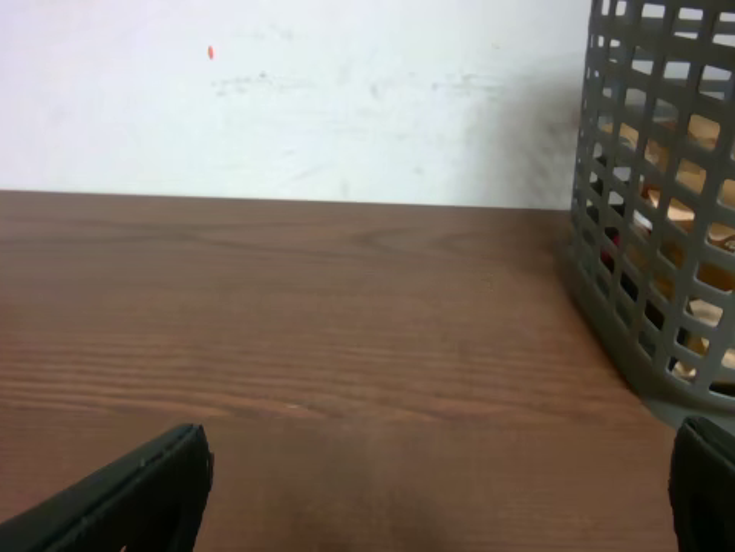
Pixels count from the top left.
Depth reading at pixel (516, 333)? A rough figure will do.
0.40 m
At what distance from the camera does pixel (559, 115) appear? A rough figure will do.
0.55 m
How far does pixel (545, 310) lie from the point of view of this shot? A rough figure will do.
0.42 m
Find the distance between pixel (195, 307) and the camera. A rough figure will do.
0.43 m
